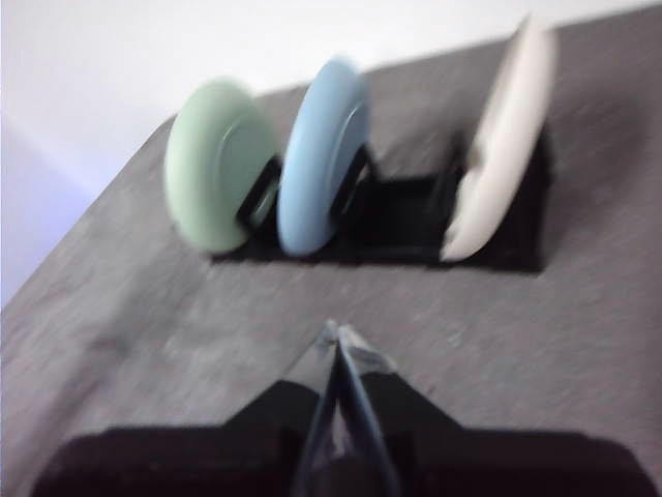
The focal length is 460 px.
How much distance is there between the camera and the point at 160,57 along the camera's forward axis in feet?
2.969

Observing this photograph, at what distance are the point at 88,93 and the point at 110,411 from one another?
32.22 inches

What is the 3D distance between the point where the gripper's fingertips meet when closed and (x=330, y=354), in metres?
0.024

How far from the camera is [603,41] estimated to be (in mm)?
538

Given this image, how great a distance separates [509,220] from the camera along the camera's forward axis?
0.358 m

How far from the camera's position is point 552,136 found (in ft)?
1.573

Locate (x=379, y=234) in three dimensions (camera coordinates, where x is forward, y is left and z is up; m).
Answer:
(0.491, -0.042, 0.013)

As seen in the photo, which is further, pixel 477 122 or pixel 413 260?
pixel 477 122

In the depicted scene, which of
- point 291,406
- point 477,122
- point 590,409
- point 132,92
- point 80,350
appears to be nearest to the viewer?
point 291,406

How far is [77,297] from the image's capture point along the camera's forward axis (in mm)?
707

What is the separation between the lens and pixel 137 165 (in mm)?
951

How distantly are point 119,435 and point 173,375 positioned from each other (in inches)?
19.13

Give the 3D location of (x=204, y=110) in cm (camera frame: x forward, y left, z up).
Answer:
(45.4, 13.1, 13.3)

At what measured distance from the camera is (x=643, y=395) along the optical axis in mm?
301

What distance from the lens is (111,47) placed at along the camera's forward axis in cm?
92.2

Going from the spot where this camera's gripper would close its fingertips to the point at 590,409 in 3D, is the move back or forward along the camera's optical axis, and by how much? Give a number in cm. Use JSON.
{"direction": "forward", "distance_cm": 17.6}

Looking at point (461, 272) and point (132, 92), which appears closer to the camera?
point (461, 272)

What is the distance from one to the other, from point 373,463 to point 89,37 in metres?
1.073

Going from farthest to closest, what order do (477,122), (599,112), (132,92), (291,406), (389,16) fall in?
(132,92) → (389,16) → (477,122) → (599,112) → (291,406)

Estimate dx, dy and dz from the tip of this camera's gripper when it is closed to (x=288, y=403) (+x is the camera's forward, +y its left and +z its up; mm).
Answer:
(-47, 9, -3)

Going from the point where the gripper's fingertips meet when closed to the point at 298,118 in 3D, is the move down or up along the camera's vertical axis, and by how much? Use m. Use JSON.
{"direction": "up", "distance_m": 0.125}

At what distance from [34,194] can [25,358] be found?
2.072 ft

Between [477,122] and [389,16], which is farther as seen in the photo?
[389,16]

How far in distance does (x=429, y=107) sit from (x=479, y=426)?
0.421m

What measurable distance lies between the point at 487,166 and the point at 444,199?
12.2cm

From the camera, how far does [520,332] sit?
1.194ft

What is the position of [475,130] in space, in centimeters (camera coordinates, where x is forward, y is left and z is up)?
(54.1, -15.7, 13.5)
